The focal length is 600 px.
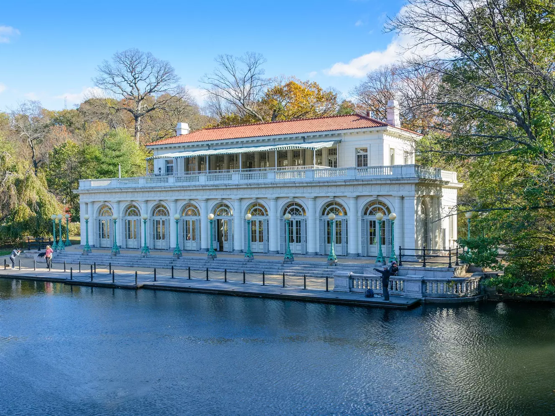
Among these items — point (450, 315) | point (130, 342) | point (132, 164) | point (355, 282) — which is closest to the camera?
point (130, 342)

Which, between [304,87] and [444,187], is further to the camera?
[304,87]

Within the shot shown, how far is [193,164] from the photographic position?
4480cm

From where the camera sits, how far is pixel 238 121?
61.7 m

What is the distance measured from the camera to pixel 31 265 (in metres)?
40.1

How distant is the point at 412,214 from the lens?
1306 inches

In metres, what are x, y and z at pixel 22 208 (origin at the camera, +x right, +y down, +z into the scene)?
(-20.75, 0.02, 48.38)

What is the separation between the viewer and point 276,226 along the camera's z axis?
123 ft

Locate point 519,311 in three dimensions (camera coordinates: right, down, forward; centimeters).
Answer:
(921, 395, 2276)

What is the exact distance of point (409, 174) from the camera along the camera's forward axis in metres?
33.2

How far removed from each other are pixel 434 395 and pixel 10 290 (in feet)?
76.4

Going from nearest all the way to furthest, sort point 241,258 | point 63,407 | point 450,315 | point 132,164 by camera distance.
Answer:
1. point 63,407
2. point 450,315
3. point 241,258
4. point 132,164

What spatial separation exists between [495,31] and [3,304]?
76.3 feet

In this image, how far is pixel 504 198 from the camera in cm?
2571

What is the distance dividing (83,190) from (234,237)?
13.1m

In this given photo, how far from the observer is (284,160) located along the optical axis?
41192mm

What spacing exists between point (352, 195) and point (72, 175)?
35363mm

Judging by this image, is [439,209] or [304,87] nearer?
[439,209]

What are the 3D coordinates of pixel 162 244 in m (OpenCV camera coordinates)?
(-8.17, 2.61, 42.22)

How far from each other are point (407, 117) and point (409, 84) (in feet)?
20.3

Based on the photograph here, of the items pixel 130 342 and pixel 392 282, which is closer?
pixel 130 342

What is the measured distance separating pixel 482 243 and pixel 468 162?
38.4 ft

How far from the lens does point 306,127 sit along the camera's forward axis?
4011 cm
